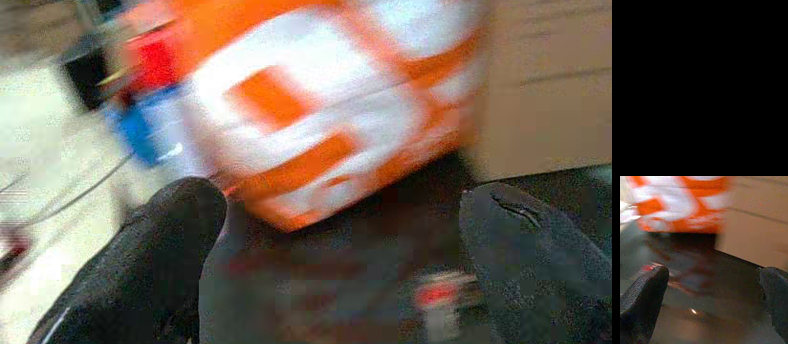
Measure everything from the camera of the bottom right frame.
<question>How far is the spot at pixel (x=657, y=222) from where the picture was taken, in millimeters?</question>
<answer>Roughly 379 millimeters from the viewpoint.</answer>
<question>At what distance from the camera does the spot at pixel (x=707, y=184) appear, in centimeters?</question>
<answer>Roughly 30.0 centimeters from the viewpoint.</answer>
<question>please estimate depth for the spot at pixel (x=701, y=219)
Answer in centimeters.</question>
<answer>Roughly 36.3 centimeters.</answer>
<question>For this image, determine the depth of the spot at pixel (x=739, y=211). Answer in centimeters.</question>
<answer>26.6 centimeters or so.</answer>
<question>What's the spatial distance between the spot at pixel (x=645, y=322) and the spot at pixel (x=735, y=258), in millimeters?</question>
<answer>roughly 300 millimeters</answer>
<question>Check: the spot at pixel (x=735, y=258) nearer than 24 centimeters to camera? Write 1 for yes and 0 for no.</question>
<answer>0</answer>
